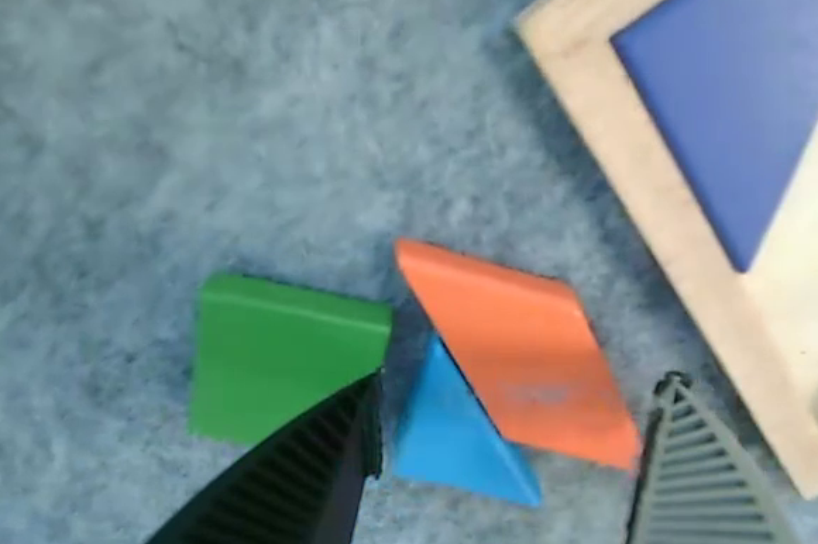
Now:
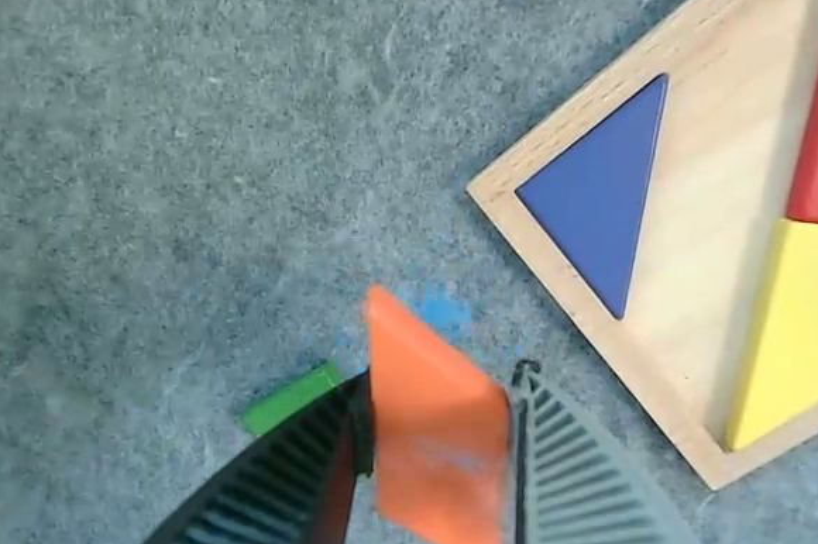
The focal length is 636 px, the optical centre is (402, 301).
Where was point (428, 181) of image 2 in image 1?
[439, 7]
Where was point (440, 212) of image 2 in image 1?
[456, 71]
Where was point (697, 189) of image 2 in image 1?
out of view
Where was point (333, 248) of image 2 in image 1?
[257, 130]
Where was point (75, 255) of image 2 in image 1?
out of view
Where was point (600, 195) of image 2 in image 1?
[764, 57]
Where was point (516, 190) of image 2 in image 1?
[613, 39]
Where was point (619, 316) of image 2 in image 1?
[743, 268]
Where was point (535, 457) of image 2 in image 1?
on the gripper
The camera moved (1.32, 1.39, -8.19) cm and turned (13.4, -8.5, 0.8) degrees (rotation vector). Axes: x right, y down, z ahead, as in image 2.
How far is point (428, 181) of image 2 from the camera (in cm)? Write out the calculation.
In image 1: (439, 7)
Lens distortion: small
Without the rotation = (439, 7) rotated by (-13.4, 8.5, -0.8) degrees = (526, 168)
Shift in x = 526 - 428 = 98 px
Pixels from centre = 526 - 402 = 124 px
Depth = (focal length * move right - pixels from centre * move ahead) / shift = (636 * 1.32 - 124 * (-8.19)) / 98 = (839.52 - (-1015.56)) / 98 = 1855.08 / 98 = 18.9 cm
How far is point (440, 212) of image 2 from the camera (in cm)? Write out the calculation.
In image 1: (456, 71)
Lens distortion: small
Without the rotation = (456, 71) rotated by (-13.4, 8.5, -0.8) degrees = (546, 224)
Shift in x = 546 - 440 = 106 px
Pixels from centre = 546 - 402 = 144 px
Depth = (focal length * move right - pixels from centre * move ahead) / shift = (636 * 1.32 - 144 * (-8.19)) / 106 = (839.52 - (-1179.36)) / 106 = 2018.88 / 106 = 19.0 cm
